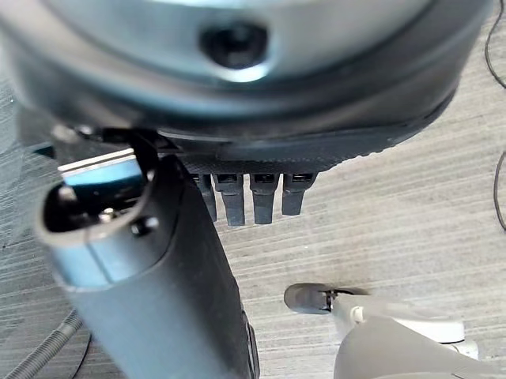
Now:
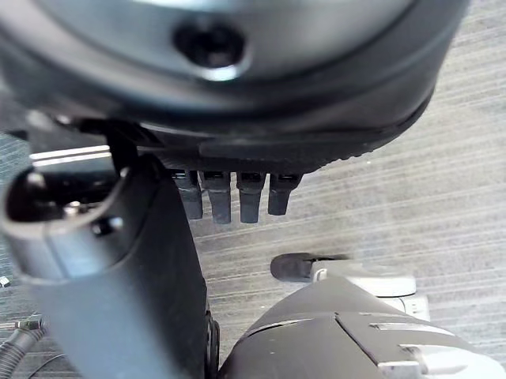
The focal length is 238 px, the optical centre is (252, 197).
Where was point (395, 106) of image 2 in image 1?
on the gripper
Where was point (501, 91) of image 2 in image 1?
[420, 186]
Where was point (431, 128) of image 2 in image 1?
[359, 215]
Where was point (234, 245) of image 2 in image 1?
hidden
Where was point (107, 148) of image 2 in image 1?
moved
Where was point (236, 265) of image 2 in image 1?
hidden
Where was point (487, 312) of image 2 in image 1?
out of view
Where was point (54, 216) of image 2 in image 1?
on the gripper
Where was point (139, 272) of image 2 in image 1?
on the gripper
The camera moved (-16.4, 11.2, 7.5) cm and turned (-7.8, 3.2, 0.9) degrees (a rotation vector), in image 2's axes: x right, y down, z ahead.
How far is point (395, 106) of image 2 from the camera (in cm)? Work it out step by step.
Match in image 1: it moves with the camera, so can't triangulate
Estimated depth ≈ 6.1 cm
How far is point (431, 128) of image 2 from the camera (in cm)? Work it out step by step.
Match in image 1: (359, 215)
Lens distortion: small
Without the rotation = (359, 215) rotated by (7.8, -3.2, -0.9) degrees = (343, 181)
Disparity in x = 343 − 431 = -88 px
Pixels from centre = 343 − 252 = 91 px
Depth = (focal length × move right − pixels from centre × move ahead) / disparity = (238 × (-16.4) − 91 × 7.5) / (-88) = (-3903.2 − 682.5) / (-88) = -4585.7 / (-88) = 52.1 cm
